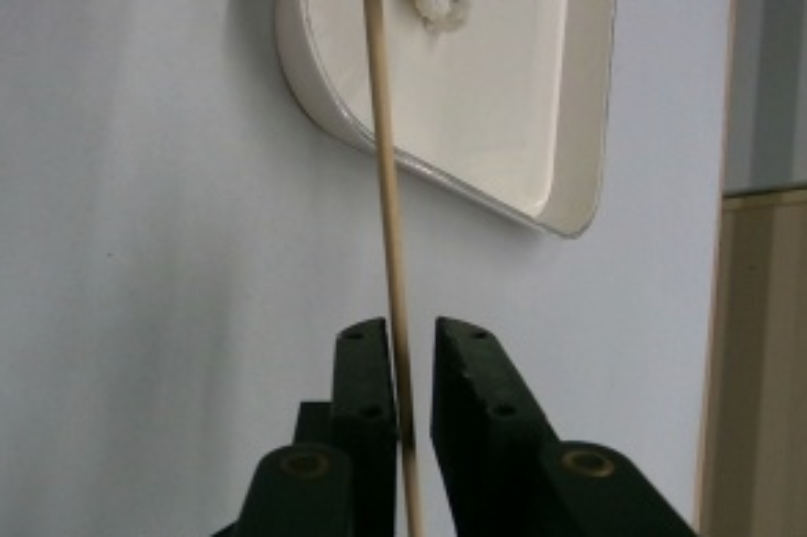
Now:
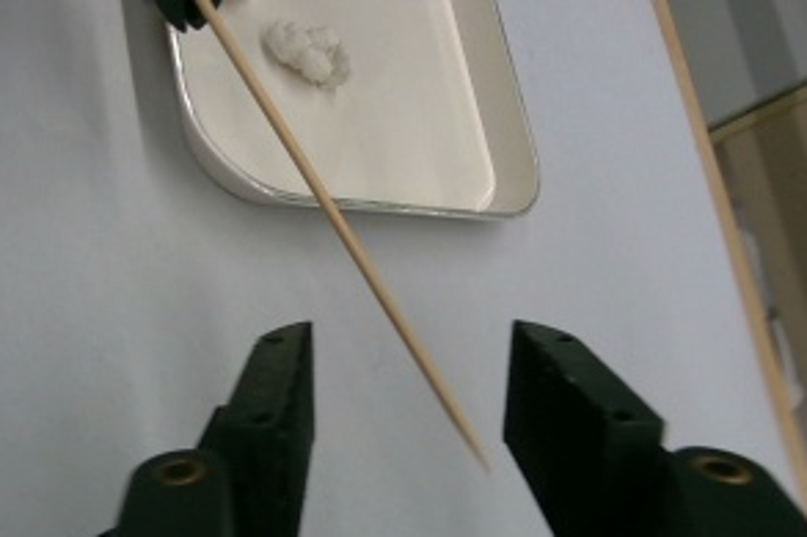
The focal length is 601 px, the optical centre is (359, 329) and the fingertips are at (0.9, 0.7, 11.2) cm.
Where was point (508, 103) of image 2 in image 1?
[592, 117]
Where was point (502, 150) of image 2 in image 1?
[568, 162]
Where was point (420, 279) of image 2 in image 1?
[451, 268]
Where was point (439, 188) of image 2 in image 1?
[500, 179]
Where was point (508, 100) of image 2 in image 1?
[593, 114]
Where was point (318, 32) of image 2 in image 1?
out of view
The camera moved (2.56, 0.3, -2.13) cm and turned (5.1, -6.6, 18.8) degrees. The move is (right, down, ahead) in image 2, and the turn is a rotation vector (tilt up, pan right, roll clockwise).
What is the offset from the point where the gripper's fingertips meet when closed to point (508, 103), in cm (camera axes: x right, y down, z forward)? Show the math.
Same point in image 1: (592, 117)
Lens distortion: small
Without the rotation = (592, 117) rotated by (-5.1, 6.6, -18.8) degrees = (590, 92)
Parallax in x = 590 - 508 = 82 px
Pixels from centre = 590 - 359 = 231 px
Depth = (focal length * move right - pixels from centre * move ahead) / parallax = (601 * 2.56 - 231 * (-2.13)) / 82 = (1538.56 - (-492.03)) / 82 = 2030.59 / 82 = 24.8 cm
Right of the camera = (x - centre x) * depth / focal length = (508 - 359) * 24.8 / 601 = 6.1 cm
Down from the camera = (y - centre y) * depth / focal length = (103 - 329) * 24.8 / 601 = -9.3 cm
Offset = (right, down, depth) - fingertips = (6.1, -9.3, 24.8) - (0.9, 0.7, 11.2) = (5.2, -10.0, 13.6) cm
Between the fingers? no
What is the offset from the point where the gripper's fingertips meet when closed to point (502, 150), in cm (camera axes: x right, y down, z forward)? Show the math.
Same point in image 1: (568, 162)
Lens distortion: small
Without the rotation = (568, 162) rotated by (-5.1, 6.6, -18.8) degrees = (583, 142)
Parallax in x = 583 - 502 = 81 px
Pixels from centre = 583 - 359 = 224 px
Depth = (focal length * move right - pixels from centre * move ahead) / parallax = (601 * 2.56 - 224 * (-2.13)) / 81 = (1538.56 - (-477.12)) / 81 = 2015.68 / 81 = 24.9 cm
Right of the camera = (x - centre x) * depth / focal length = (502 - 359) * 24.9 / 601 = 5.9 cm
Down from the camera = (y - centre y) * depth / focal length = (150 - 329) * 24.9 / 601 = -7.4 cm
Offset = (right, down, depth) - fingertips = (5.9, -7.4, 24.9) - (0.9, 0.7, 11.2) = (5.0, -8.1, 13.7) cm
Between the fingers? no
